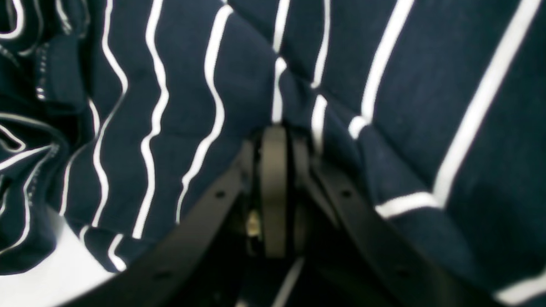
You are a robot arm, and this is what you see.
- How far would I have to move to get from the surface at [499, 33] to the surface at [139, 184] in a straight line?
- ~5.8 inches.
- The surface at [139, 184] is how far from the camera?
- ~5.7 inches.
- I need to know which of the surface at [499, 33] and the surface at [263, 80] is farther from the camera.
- The surface at [263, 80].
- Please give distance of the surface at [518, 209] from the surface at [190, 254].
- ~3.5 inches.
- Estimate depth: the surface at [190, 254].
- ~2.5 inches.
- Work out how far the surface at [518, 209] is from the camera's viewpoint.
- ~3.3 inches.
